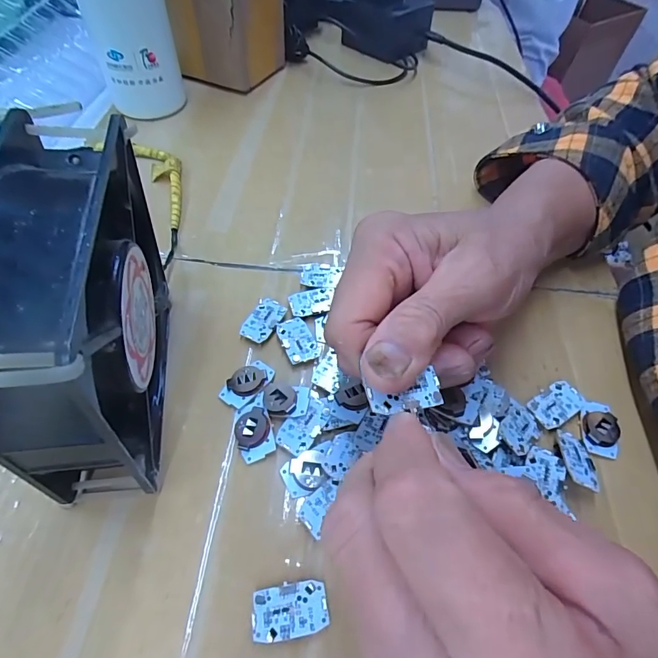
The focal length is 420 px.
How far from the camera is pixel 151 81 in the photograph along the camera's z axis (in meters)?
0.349

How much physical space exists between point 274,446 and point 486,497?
4.40 inches

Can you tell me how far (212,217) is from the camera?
0.987ft

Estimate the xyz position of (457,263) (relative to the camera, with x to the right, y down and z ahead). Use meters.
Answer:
(0.051, -0.026, 0.166)

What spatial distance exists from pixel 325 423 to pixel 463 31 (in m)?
0.617

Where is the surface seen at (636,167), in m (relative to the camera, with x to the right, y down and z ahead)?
(0.189, -0.099, 0.256)

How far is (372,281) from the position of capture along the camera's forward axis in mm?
170

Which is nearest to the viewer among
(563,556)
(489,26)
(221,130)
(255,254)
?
(563,556)

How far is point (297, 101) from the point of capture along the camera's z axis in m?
0.419

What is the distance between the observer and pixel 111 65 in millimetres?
335

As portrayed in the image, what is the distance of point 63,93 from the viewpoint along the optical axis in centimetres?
37.4

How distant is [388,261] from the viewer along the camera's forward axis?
171 mm

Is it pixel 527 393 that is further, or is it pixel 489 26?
pixel 489 26

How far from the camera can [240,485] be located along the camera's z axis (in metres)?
0.198

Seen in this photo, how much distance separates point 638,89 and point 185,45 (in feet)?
1.220

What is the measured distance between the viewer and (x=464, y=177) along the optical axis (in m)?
0.337

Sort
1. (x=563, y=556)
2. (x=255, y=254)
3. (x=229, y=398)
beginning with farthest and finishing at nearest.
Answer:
(x=255, y=254) > (x=229, y=398) > (x=563, y=556)

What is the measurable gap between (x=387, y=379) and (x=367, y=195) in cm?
21.5

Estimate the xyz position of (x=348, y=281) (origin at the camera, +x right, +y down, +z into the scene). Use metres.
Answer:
(0.008, -0.019, 0.171)

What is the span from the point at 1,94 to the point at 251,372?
33.9cm

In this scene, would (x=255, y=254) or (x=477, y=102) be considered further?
(x=477, y=102)

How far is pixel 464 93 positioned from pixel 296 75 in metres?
0.180

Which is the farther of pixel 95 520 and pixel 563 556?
pixel 95 520
